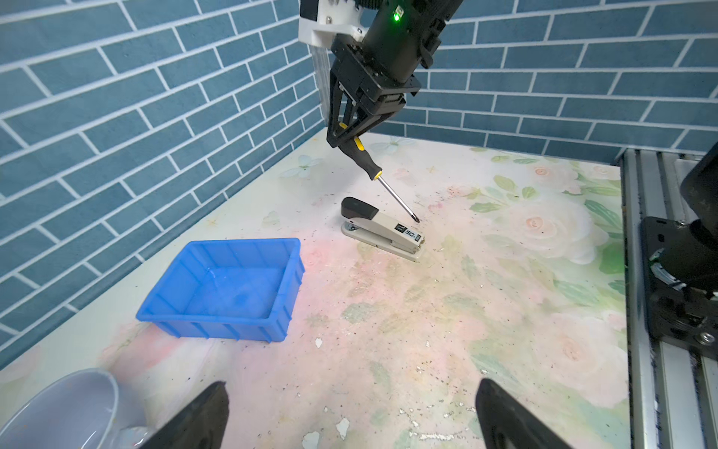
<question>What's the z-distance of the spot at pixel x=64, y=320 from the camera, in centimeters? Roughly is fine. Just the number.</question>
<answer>44</answer>
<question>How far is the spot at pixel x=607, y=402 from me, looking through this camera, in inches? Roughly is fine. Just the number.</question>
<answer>10</answer>
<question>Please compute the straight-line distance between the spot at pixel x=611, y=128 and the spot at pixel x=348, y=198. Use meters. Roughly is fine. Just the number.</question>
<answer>0.53</answer>
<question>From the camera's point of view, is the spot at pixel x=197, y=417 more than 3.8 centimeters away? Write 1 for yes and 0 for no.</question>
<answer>1</answer>
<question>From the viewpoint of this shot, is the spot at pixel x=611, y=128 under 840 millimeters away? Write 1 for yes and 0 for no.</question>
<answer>1</answer>
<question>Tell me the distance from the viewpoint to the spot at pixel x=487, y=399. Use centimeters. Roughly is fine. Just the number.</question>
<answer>9</answer>
